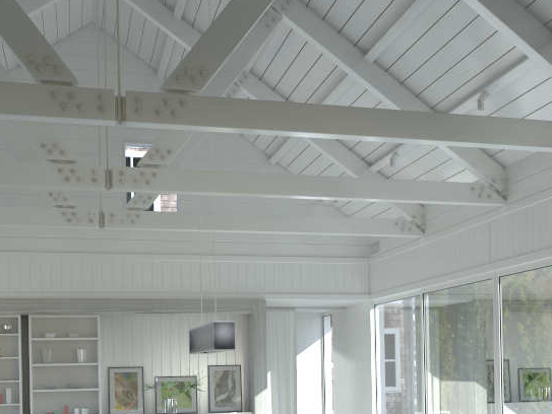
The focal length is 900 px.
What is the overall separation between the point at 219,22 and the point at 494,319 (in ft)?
15.4

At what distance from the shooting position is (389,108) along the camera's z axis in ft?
32.7

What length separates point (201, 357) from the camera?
13.3 m

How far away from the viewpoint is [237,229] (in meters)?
11.0

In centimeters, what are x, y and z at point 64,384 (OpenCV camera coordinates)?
(-304, 255, 1297)

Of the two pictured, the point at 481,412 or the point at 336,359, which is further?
the point at 336,359

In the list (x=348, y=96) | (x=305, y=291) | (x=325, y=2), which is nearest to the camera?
(x=325, y=2)

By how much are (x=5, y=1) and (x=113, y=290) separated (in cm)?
710

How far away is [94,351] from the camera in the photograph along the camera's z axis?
13.1m

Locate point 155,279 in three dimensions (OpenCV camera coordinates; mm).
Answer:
(-1722, 1048, 13033)

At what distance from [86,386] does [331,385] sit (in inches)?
213

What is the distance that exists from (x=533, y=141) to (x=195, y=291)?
7.16 meters

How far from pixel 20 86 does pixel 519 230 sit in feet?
16.7

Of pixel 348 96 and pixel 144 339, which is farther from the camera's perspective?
pixel 144 339

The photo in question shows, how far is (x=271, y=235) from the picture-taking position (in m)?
13.5

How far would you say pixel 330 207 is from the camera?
542 inches

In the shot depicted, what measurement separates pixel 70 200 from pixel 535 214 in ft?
17.3

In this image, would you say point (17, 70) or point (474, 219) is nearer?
point (474, 219)

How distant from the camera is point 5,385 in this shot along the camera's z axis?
12724 millimetres

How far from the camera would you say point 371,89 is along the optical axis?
9291mm

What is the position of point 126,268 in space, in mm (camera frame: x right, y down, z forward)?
(-2105, 885, 12973)

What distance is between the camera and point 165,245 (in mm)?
13144

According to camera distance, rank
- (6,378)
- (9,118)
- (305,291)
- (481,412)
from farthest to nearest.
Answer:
(305,291) → (6,378) → (481,412) → (9,118)
